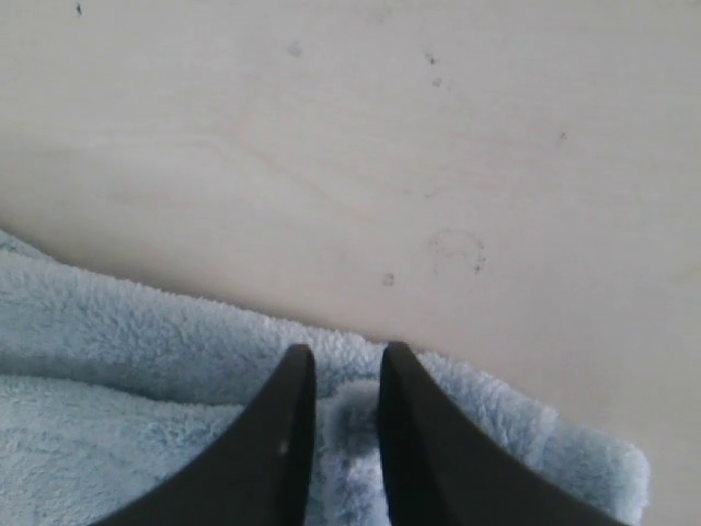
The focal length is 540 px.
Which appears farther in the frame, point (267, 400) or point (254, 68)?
point (254, 68)

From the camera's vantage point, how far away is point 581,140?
13.9 centimetres

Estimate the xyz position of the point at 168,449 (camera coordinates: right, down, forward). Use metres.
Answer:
(-0.049, 0.057, 0.148)

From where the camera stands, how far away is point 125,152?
0.18 meters

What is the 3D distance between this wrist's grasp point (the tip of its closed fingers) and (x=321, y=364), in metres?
0.03

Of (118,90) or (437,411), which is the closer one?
(437,411)

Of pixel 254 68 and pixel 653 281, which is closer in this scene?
pixel 653 281

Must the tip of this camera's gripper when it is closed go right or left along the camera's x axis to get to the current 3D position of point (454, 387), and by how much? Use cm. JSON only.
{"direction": "right", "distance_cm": 2.9}

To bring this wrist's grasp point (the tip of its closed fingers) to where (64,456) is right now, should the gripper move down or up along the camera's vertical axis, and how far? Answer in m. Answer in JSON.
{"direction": "down", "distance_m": 0.035}

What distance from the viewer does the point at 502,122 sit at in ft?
0.47

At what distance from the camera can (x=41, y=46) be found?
181 millimetres

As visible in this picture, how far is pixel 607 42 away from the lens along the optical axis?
0.13 metres

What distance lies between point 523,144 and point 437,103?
25 millimetres

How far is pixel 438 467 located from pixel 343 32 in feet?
0.40

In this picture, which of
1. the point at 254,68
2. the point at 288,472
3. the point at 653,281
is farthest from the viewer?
the point at 254,68

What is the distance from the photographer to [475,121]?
0.477ft

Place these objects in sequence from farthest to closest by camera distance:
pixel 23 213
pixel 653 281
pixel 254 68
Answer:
1. pixel 23 213
2. pixel 254 68
3. pixel 653 281

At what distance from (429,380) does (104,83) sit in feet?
0.47

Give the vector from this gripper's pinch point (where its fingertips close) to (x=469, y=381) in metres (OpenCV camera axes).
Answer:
(0.033, 0.007, 0.027)

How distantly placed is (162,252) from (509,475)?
0.458 feet

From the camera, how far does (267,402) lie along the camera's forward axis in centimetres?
8.9

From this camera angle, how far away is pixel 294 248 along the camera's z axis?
0.17 m

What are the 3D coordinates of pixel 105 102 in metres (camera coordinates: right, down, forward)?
(-0.079, -0.045, 0.177)

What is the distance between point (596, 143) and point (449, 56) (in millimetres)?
44

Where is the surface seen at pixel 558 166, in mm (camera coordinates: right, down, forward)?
(54, -19, 141)

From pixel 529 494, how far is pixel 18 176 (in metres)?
0.19

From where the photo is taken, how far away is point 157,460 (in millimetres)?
150
